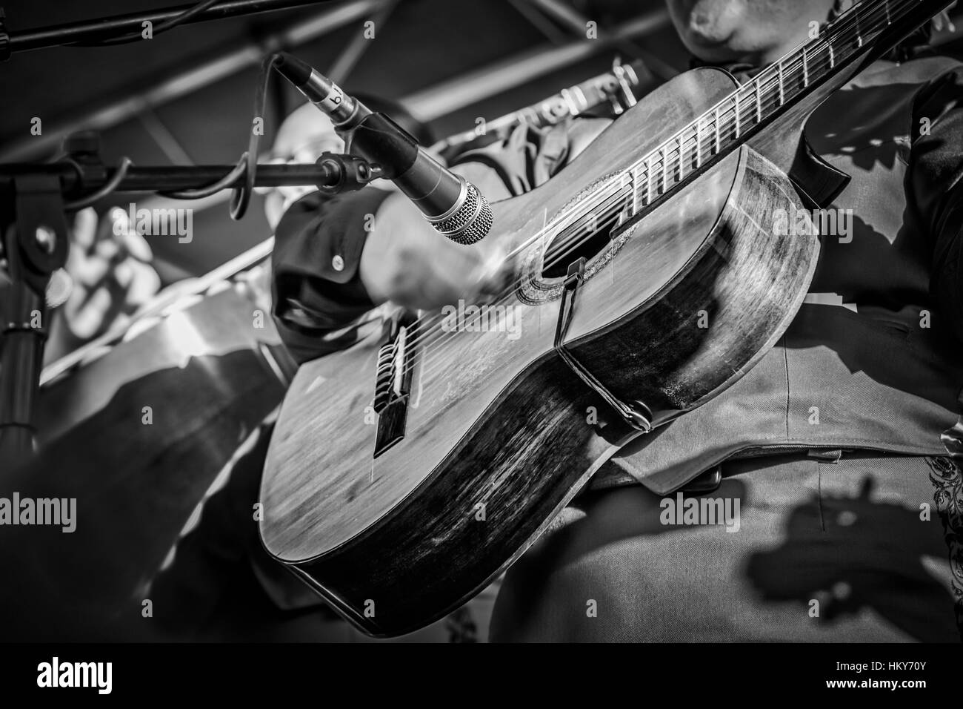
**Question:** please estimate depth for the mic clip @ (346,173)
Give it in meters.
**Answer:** About 1.13 m from the camera.

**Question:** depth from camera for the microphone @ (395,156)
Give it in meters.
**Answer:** Around 1.03 m.

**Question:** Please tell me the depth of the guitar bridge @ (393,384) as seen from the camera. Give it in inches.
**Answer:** The depth is 49 in.

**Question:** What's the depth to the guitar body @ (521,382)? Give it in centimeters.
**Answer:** Depth: 115 cm.

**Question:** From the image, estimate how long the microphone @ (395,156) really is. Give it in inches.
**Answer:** My estimate is 7 in.

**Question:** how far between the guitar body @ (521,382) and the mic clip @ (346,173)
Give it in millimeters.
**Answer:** I'd say 200 mm.

